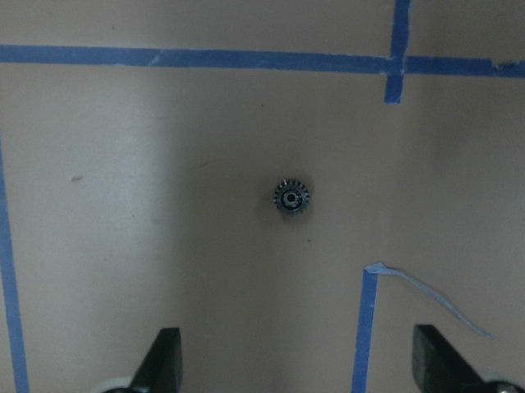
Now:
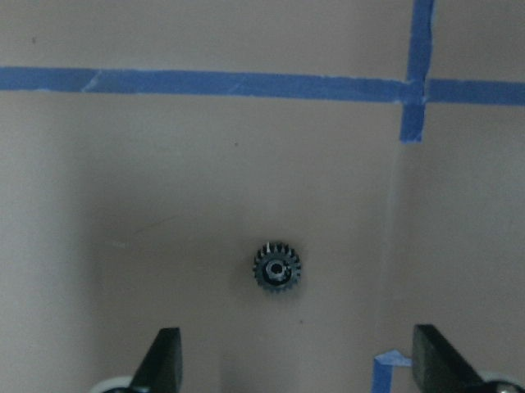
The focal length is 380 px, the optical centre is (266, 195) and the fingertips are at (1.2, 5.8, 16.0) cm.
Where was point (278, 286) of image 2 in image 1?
[292, 210]
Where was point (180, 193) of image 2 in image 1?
[220, 142]
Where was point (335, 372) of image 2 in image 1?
[334, 280]
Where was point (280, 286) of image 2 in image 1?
[293, 210]
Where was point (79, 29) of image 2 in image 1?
[146, 19]
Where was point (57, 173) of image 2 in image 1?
[129, 127]
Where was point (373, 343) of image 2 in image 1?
[363, 257]
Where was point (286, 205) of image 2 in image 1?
[298, 150]
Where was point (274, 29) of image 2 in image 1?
[290, 19]
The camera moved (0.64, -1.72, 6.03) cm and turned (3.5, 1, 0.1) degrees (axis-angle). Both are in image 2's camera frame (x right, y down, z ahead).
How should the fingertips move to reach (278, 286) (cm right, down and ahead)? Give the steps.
In image 1: (292, 210)
Lens distortion: small
With the camera's turn undone = (292, 210) rotated by (-3.5, -1, -0.1) degrees = (285, 233)
Shift in y = 233 - 286 = -53 px
Pixels from centre = 233 - 195 = 38 px
Depth = (focal length * move down - pixels from centre * move ahead) / shift = (380 * (-1.72) - 38 * 6.03) / (-53) = (-653.6 - 229.14) / (-53) = -882.74 / (-53) = 16.7 cm
Right of the camera = (x - centre x) * depth / focal length = (278 - 266) * 16.7 / 380 = 0.5 cm
Down from the camera = (y - centre y) * depth / focal length = (286 - 195) * 16.7 / 380 = 4.0 cm
From the fingertips = (right, down, depth) - fingertips = (0.5, 4.0, 16.7) - (1.2, 5.8, 16.0) = (-0.7, -1.8, 0.7) cm
Between the fingers? maybe
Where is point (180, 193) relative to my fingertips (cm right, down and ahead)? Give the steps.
In image 1: (220, 142)
Lens distortion: small
With the camera's turn undone = (220, 142) rotated by (-3.5, -1, -0.1) degrees = (214, 165)
Shift in x = 214 - 180 = 34 px
Pixels from centre = 214 - 266 = -52 px
Depth = (focal length * move right - pixels from centre * move ahead) / shift = (380 * 0.64 - (-52) * 6.03) / 34 = (243.2 - (-313.56)) / 34 = 556.76 / 34 = 16.4 cm
Right of the camera = (x - centre x) * depth / focal length = (180 - 266) * 16.4 / 380 = -3.7 cm
Down from the camera = (y - centre y) * depth / focal length = (193 - 195) * 16.4 / 380 = -0.1 cm
From the fingertips = (right, down, depth) - fingertips = (-3.7, -0.1, 16.4) - (1.2, 5.8, 16.0) = (-4.9, -5.9, 0.4) cm
Between the fingers? no
